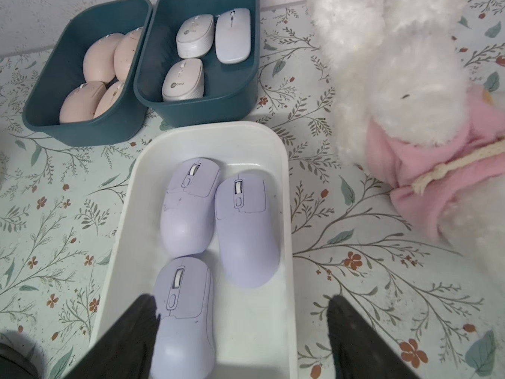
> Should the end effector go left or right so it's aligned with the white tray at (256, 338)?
right
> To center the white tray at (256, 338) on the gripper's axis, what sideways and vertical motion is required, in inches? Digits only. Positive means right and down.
[0.5, 5.9]
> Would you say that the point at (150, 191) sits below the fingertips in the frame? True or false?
false
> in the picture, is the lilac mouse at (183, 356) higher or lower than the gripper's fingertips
lower
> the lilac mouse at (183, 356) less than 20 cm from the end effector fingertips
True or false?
true
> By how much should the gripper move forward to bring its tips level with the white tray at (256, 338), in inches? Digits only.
3.2
